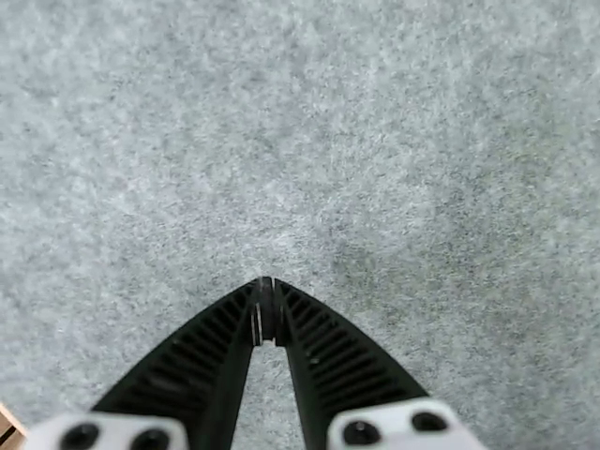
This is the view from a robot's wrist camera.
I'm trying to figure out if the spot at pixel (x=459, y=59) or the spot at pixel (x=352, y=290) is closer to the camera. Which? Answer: the spot at pixel (x=459, y=59)
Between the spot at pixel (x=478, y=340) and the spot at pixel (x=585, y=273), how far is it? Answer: around 50 millimeters
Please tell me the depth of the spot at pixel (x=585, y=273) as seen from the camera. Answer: around 173 millimeters
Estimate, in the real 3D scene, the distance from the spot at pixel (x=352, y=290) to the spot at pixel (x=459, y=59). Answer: around 94 millimeters
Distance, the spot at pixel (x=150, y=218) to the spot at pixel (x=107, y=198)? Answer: around 17 millimeters
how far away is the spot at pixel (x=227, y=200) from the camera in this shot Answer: around 161 millimeters
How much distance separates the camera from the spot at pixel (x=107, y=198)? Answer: around 160 millimeters
